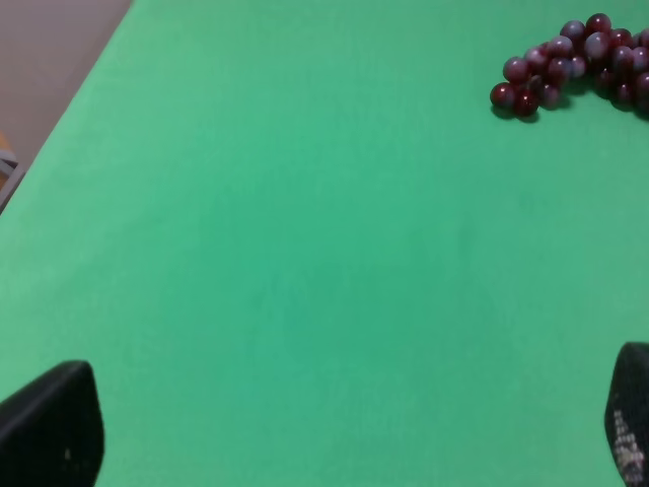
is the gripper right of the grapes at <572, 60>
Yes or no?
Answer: no
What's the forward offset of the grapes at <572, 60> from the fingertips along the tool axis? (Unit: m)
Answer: ~0.367 metres
